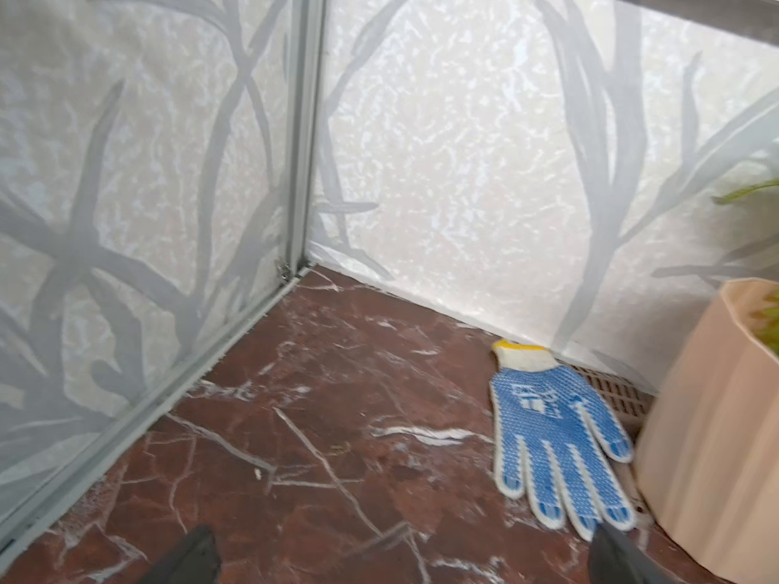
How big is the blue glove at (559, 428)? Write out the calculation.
Actual size ≈ 18.0 cm
Endpoints: (553, 356), (568, 524)
Apparent size = √((568 - 553)² + (524 - 356)²) = 169 px
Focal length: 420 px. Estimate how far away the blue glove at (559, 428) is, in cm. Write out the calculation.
Distance from the camera = focal length × actual size / apparent size = 420 × 18.0 / 169 = 44.7 cm
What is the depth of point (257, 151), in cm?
47.3
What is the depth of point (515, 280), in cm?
54.9
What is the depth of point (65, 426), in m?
0.340
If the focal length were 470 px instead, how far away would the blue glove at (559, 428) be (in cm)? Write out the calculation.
Distance from the camera = focal length × actual size / apparent size = 470 × 18.0 / 169 = 50.1 cm
